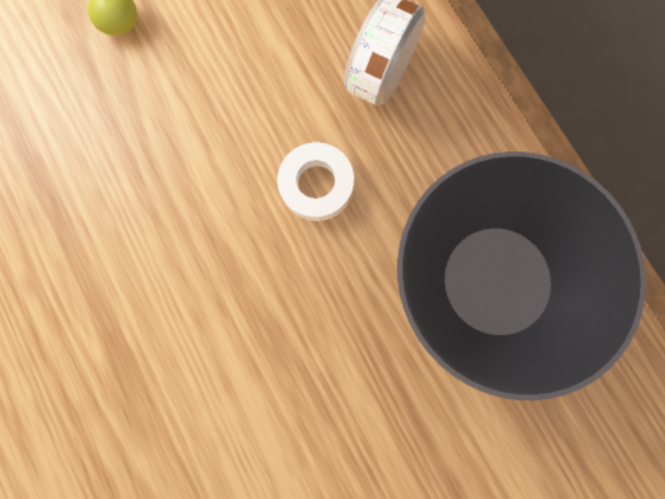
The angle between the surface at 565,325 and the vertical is 34 degrees.
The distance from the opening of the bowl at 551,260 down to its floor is 7.6cm.
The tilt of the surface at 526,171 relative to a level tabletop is 70 degrees.
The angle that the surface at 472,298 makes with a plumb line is 90 degrees.
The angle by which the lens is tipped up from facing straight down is 8 degrees.
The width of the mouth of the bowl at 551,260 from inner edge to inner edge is 16.3cm.
